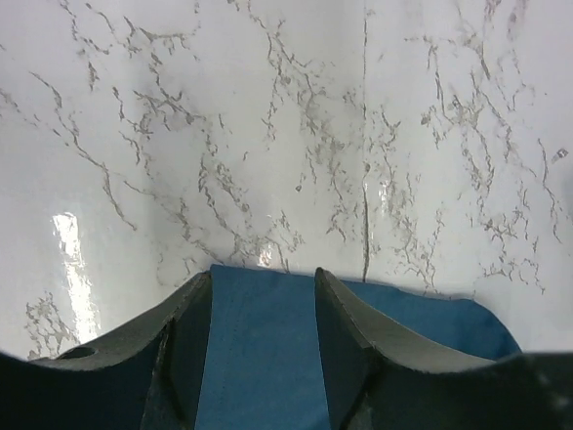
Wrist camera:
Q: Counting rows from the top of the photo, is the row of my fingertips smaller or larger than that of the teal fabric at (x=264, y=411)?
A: smaller
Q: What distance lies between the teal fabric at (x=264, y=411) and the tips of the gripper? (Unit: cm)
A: 9
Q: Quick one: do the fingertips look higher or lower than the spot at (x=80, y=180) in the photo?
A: lower
